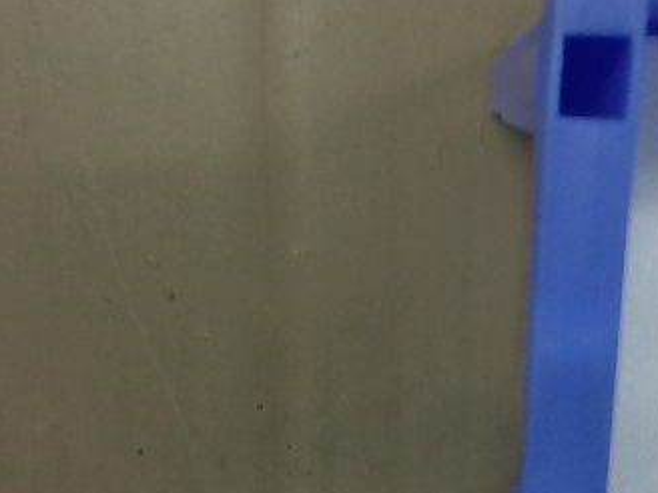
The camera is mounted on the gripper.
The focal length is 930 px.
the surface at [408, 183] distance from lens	10.0 inches
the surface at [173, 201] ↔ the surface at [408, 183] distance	2.6 inches
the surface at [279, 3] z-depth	9.9 inches
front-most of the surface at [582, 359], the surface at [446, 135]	The surface at [582, 359]
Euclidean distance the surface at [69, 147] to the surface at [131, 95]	0.9 inches
